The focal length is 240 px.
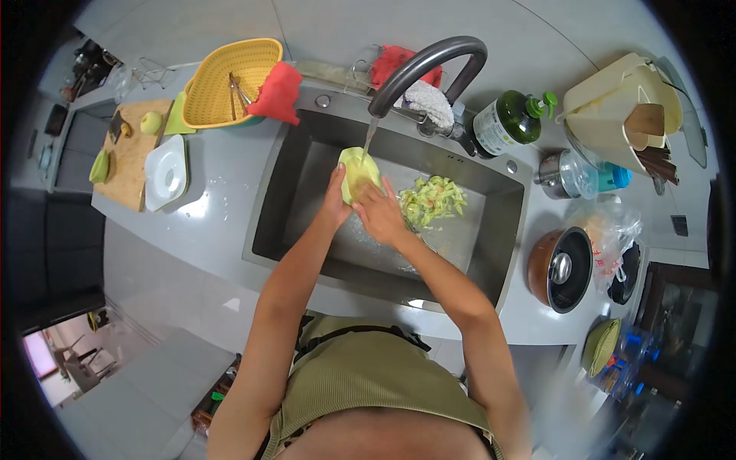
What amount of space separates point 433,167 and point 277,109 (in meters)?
0.493

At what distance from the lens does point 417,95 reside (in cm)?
33.7

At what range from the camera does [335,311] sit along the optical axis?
0.503 m

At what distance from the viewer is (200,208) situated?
0.481 metres

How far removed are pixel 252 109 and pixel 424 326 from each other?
0.616m

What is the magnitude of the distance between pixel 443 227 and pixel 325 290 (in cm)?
42.5

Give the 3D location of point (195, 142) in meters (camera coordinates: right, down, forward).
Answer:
(-0.454, -0.237, 0.468)

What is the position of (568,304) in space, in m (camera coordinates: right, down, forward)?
(0.570, 0.203, 0.457)

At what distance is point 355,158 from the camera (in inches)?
19.68

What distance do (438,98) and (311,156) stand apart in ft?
1.481

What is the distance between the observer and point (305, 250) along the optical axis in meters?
0.394

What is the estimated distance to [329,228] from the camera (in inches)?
17.99

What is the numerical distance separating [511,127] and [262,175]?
532 millimetres

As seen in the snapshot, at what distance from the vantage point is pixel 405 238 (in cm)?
43.8

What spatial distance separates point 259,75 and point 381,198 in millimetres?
455

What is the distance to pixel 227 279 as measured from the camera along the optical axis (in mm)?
490

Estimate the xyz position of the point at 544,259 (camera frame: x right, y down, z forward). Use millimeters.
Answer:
(435, 66, 451)

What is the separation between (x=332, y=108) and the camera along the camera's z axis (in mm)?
496
